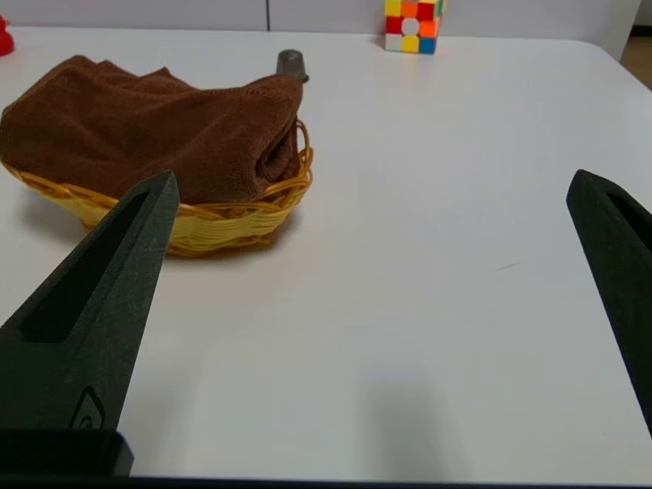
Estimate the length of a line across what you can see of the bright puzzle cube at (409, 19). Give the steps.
Real size ~ 5.9 cm
Edge pixels: (385, 17), (440, 22)
Size in pixels = sqrt((440 - 385)**2 + (22 - 17)**2) = 55 px
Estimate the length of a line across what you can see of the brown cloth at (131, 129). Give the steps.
Real size ~ 15.7 cm
Edge pixels: (2, 117), (297, 146)
Size in pixels = sqrt((297 - 2)**2 + (146 - 117)**2) = 296 px
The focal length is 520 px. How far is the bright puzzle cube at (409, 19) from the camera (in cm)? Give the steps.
Distance from the camera = focal length * real size / size in pixels = 520 * 5.9 / 55 = 55.8 cm
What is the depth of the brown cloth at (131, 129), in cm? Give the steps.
Distance from the camera = focal length * real size / size in pixels = 520 * 15.7 / 296 = 27.6 cm
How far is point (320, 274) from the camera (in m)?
0.279
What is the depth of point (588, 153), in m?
0.389
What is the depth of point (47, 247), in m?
0.304
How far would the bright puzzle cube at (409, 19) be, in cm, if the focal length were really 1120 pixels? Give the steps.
Distance from the camera = focal length * real size / size in pixels = 1120 * 5.9 / 55 = 120.1 cm
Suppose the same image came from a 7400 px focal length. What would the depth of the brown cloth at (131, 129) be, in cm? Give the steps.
Distance from the camera = focal length * real size / size in pixels = 7400 * 15.7 / 296 = 392.5 cm
